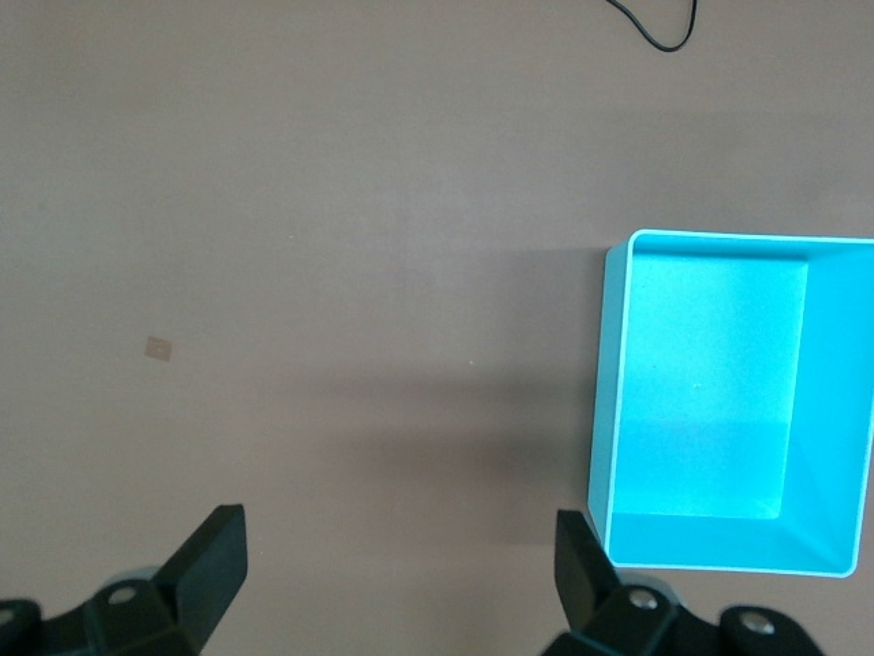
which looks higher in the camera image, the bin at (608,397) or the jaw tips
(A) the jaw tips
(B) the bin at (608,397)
(B)
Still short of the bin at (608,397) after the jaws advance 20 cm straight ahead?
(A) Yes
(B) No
(A)
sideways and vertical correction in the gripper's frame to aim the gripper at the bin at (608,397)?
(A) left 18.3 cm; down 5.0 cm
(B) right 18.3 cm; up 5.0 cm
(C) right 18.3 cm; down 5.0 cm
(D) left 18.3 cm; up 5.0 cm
(C)
